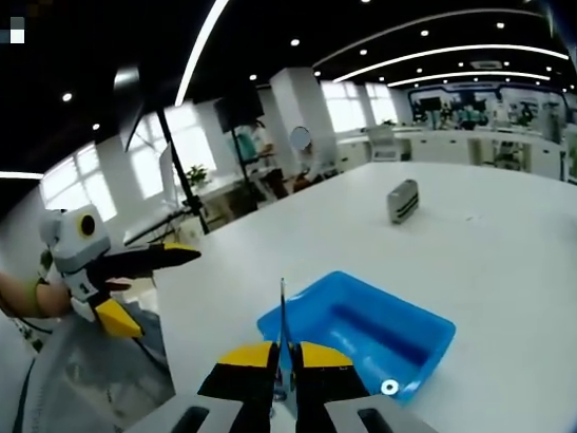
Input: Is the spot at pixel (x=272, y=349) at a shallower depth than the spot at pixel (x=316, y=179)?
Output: Yes.
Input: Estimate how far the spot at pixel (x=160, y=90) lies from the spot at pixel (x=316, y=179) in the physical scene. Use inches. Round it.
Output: 122in.
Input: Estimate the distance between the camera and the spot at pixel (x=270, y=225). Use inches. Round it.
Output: 26in.
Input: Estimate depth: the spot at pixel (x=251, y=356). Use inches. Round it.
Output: 3in.
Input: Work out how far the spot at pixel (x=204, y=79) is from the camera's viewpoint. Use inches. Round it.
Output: 131in.
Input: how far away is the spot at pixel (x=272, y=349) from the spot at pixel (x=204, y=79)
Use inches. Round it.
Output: 174in.
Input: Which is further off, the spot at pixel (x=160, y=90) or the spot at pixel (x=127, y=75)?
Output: The spot at pixel (x=160, y=90).
